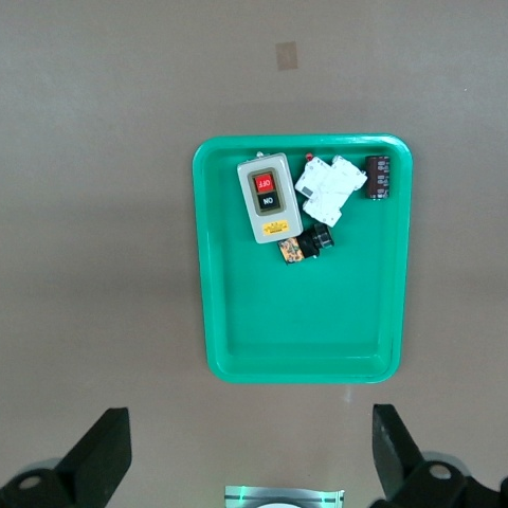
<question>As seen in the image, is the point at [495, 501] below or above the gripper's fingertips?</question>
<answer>Below.</answer>
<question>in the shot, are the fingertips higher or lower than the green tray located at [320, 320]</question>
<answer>Lower.</answer>
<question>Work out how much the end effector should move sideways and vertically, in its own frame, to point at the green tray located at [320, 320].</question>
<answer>Right: 0.066m, down: 0.059m.</answer>
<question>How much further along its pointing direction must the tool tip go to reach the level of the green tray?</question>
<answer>~0.404m.</answer>
